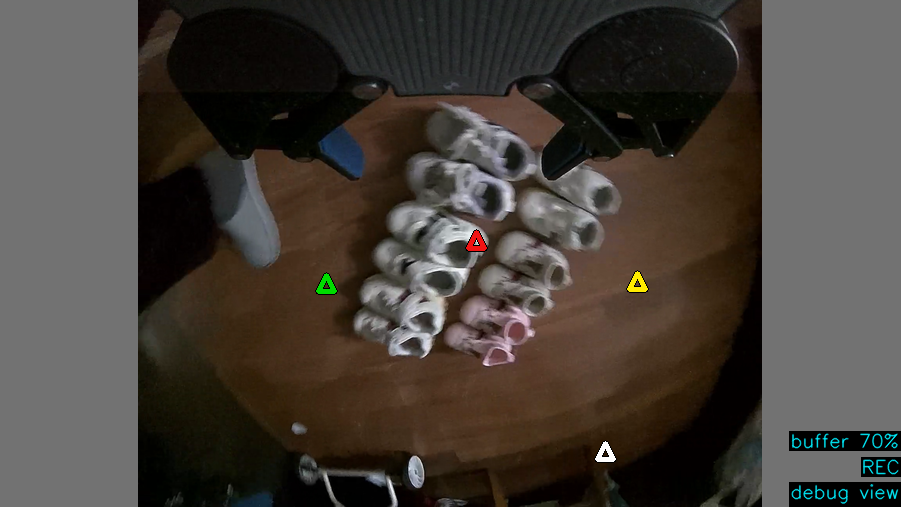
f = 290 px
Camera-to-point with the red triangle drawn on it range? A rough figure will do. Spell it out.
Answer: Forty-seven centimetres
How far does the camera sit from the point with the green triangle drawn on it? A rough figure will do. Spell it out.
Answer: Fifty-five centimetres
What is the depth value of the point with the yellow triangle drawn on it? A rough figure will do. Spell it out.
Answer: Fifty-four centimetres
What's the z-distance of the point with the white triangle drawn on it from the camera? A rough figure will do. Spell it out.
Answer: Eighty-five centimetres
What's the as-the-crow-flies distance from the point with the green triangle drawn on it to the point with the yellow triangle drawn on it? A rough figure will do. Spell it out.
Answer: Sixty-five centimetres
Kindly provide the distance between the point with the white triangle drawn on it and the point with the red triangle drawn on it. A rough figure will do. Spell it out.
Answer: One hundred nine centimetres
